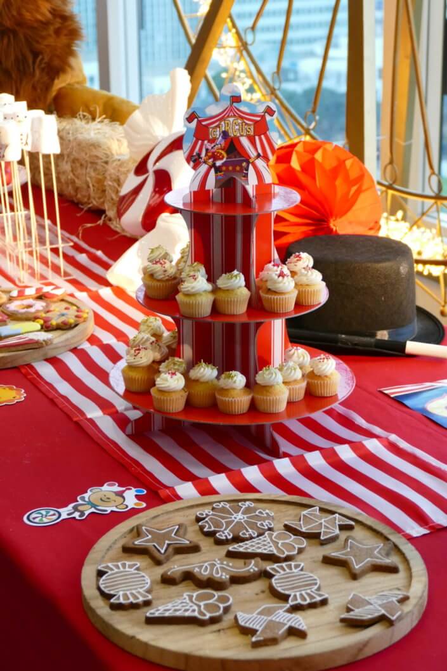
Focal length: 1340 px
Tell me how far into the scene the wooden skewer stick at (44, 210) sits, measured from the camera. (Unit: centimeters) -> 236.7 cm.
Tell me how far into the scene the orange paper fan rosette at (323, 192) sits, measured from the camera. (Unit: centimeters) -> 202.6 cm.
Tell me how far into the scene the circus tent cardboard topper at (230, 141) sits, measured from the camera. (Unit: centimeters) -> 159.1 cm.
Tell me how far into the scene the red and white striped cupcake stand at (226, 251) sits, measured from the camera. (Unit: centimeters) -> 160.7 cm.
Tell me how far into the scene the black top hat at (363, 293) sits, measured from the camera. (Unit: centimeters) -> 184.7 cm.
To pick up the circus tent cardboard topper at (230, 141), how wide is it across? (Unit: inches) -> 4.7 in.
